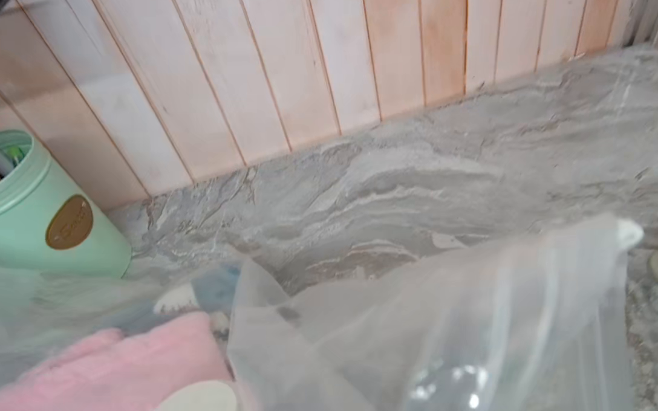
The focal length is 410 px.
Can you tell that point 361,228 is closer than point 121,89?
Yes

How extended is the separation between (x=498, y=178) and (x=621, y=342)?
20.2 cm

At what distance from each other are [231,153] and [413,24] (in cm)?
28.4

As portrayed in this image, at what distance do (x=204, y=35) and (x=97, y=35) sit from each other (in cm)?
10.4

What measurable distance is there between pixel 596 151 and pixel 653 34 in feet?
0.856

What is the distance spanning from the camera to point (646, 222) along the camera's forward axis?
0.377 metres

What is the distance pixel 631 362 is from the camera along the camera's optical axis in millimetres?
302

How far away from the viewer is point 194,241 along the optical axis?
493 mm

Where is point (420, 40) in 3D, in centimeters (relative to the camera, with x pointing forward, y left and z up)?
(52.9, -12.1, 19.9)

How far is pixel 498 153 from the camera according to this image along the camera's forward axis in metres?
0.479

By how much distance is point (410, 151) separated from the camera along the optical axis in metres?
0.512

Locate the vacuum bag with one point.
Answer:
(494, 333)

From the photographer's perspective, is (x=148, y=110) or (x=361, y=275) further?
(x=148, y=110)

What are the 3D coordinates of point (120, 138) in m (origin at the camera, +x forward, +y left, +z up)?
(0.534, 0.250, 0.074)

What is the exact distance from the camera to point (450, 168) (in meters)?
0.480

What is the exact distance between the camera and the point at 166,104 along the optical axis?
0.520 m

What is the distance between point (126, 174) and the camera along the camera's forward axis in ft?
1.844

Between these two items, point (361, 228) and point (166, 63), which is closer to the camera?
point (361, 228)
